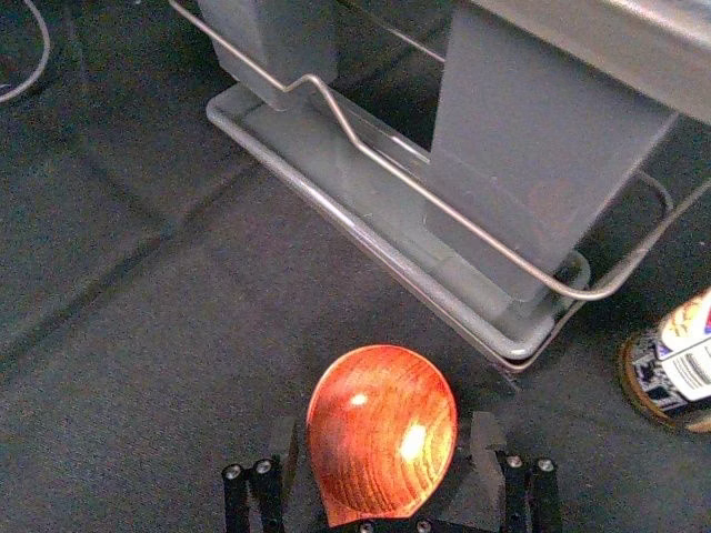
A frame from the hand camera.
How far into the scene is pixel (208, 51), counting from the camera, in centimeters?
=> 32.0 cm.
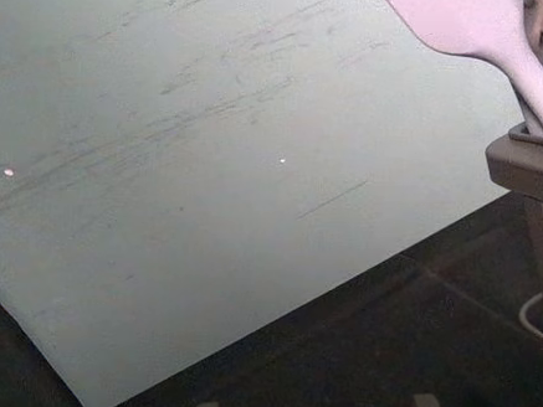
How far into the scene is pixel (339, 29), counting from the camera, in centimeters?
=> 68.0 cm.
